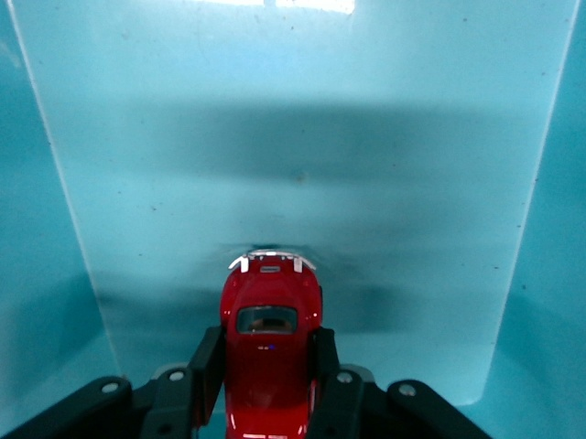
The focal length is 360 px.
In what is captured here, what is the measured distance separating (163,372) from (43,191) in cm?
9.7

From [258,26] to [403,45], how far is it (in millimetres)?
59

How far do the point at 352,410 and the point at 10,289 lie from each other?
0.135 metres

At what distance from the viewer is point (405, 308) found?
19.0 centimetres

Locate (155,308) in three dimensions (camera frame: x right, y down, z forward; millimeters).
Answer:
(-75, 47, 189)

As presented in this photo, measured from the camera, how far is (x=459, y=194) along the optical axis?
0.167 meters

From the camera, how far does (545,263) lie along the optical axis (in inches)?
6.37

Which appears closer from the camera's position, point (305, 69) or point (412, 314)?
point (305, 69)

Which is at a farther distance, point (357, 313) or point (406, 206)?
point (357, 313)

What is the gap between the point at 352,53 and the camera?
0.145 metres

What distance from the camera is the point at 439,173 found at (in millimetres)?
163

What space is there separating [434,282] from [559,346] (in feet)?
0.190

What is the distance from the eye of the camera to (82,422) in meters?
0.095

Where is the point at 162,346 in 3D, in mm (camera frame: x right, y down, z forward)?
(-75, 70, 198)

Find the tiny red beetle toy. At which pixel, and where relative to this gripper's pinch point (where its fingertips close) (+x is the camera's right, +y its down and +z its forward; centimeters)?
(269, 352), offset (0.1, -0.7, -2.3)

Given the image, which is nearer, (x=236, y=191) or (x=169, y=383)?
(x=169, y=383)

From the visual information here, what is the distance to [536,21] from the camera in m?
0.141

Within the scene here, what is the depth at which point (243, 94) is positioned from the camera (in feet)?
0.492
